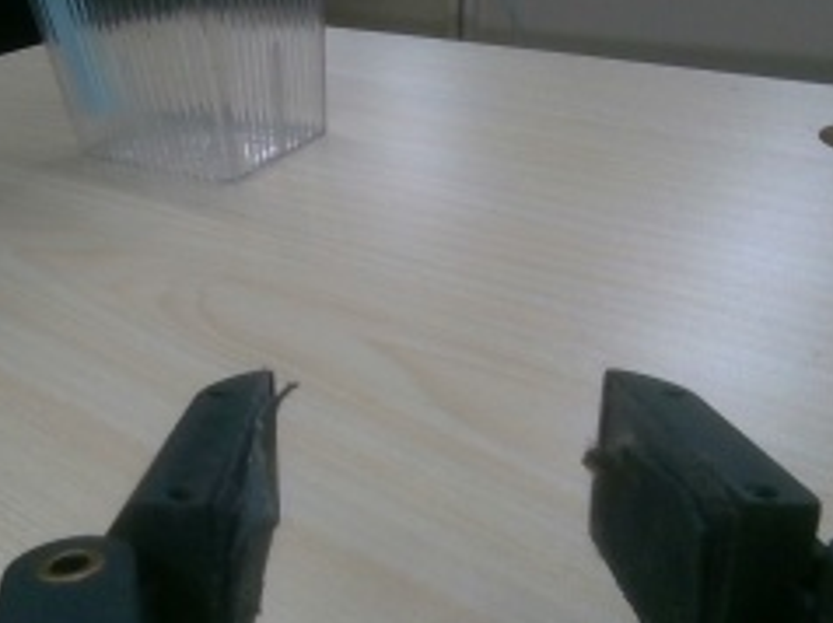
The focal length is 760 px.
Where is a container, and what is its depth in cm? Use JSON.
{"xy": [183, 36], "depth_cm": 30.0}
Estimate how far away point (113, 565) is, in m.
0.065
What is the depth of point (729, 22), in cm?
145.1
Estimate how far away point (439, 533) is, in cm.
17.6
